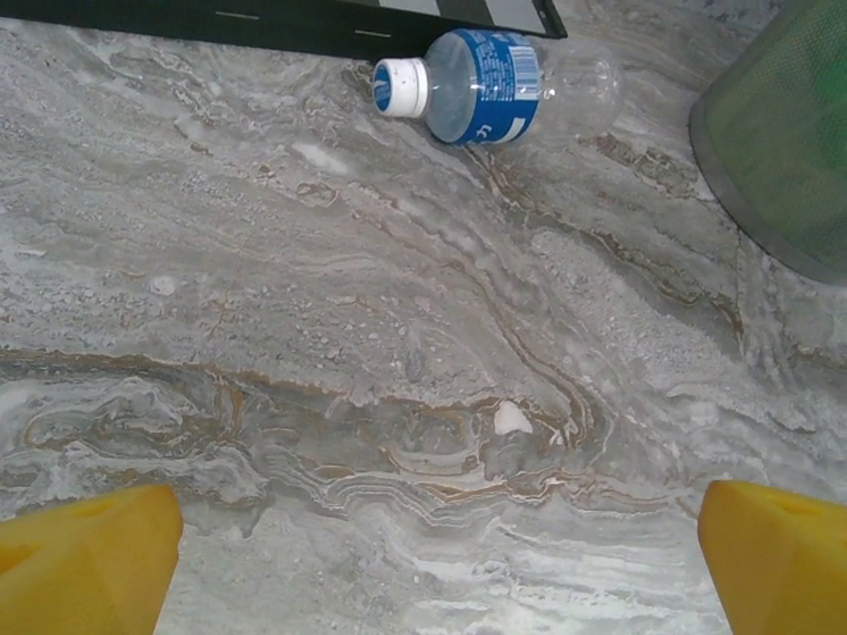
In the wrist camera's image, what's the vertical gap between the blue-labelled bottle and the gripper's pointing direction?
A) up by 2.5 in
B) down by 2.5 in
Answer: A)
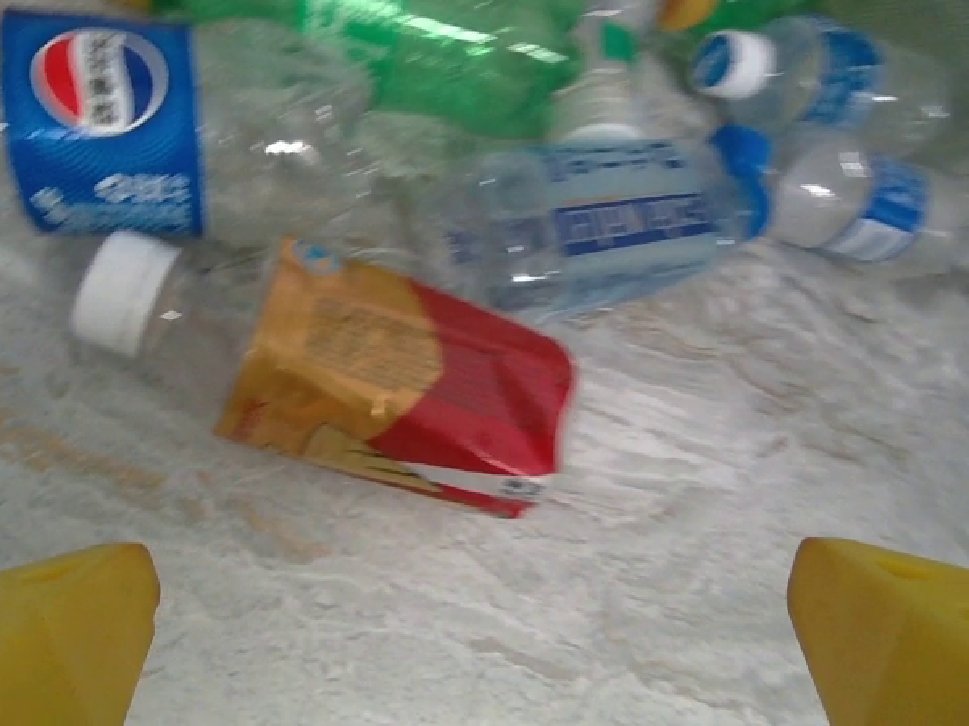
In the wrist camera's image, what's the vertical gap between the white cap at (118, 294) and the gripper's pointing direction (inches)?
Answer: Up by 0.7 in.
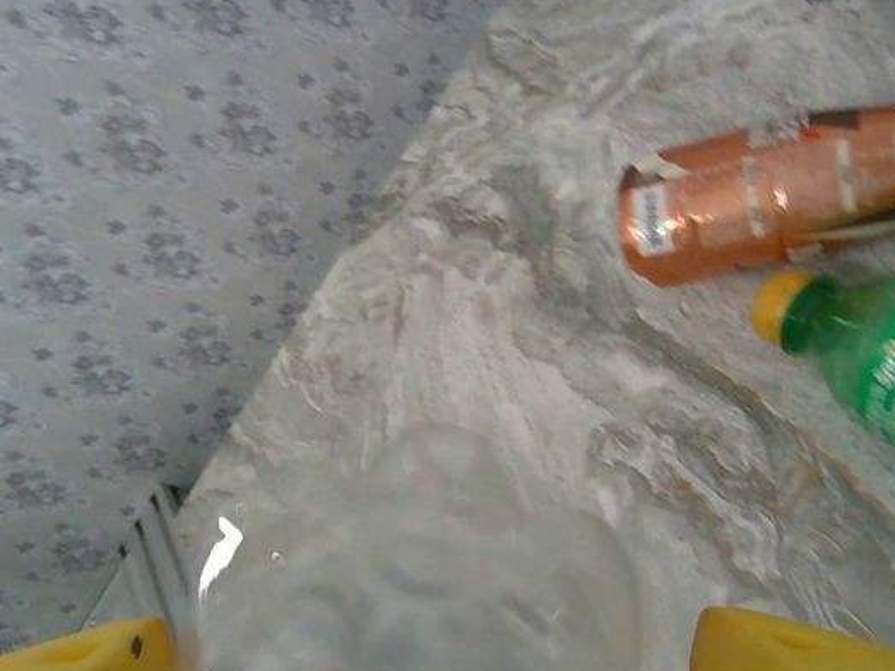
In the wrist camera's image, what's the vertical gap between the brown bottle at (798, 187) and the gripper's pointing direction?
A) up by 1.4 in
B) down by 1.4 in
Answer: A)
